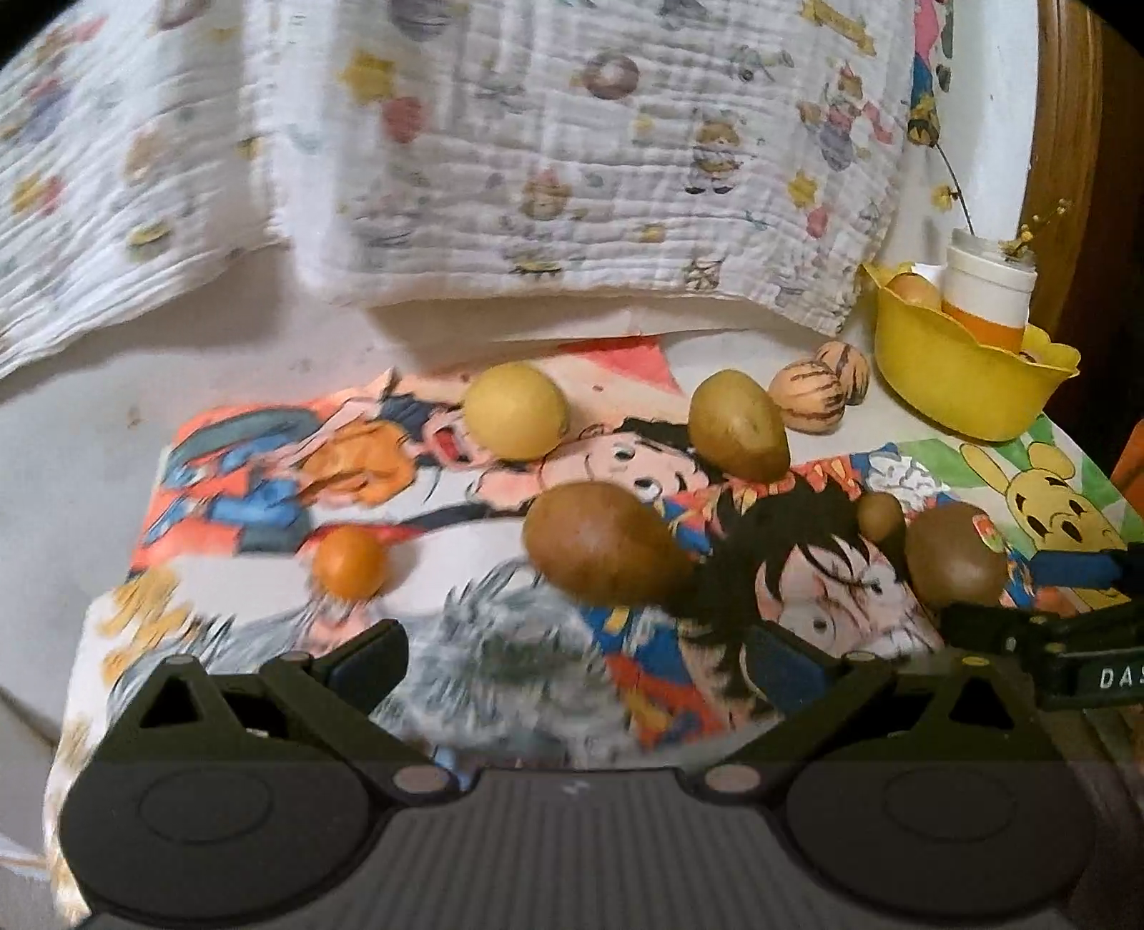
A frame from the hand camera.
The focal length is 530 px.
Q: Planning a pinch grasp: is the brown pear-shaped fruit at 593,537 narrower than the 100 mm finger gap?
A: yes
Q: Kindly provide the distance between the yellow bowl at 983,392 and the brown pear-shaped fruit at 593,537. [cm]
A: 33.7 cm
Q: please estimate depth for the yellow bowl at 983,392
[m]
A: 0.314 m
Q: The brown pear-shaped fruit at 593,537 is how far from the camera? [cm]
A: 20.8 cm
